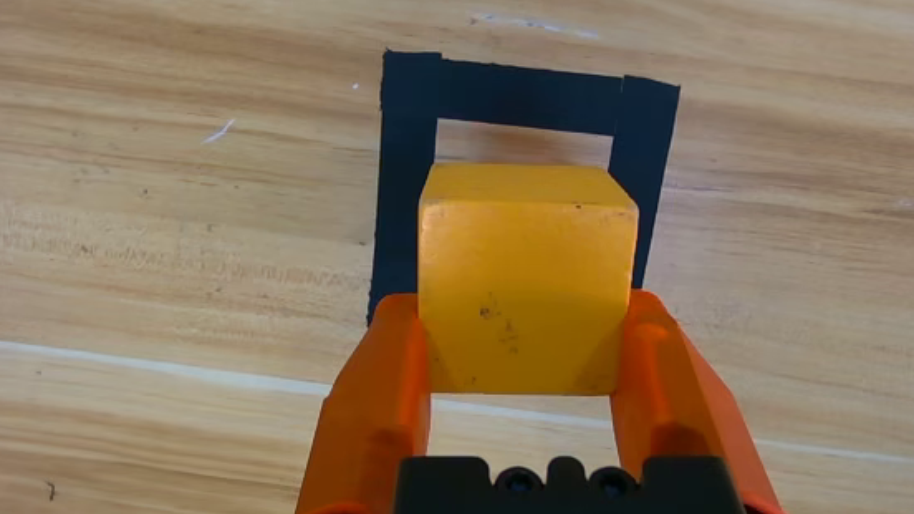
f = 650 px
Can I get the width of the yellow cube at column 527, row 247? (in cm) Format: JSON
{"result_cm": 4.0}
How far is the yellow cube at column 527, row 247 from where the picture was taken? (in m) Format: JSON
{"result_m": 0.121}
